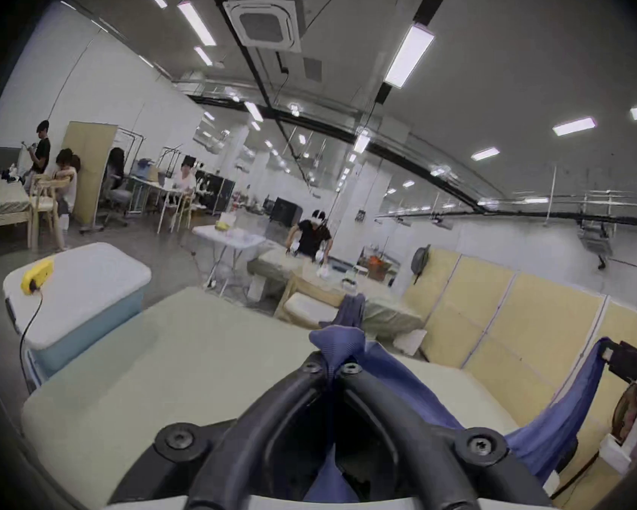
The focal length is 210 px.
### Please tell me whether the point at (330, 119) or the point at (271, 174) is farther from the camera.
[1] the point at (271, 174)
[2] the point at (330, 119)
1

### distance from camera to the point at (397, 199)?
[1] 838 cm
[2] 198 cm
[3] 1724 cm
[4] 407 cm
1

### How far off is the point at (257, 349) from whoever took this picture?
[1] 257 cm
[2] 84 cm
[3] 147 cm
2

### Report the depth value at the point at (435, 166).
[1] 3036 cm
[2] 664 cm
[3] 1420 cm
2

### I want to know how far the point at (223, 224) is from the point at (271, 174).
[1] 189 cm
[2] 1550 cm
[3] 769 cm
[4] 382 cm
3

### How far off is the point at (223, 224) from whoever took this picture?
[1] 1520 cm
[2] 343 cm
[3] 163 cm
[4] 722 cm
3

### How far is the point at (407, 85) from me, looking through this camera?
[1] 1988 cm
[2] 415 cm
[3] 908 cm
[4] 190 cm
2

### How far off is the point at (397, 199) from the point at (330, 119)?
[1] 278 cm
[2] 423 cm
2

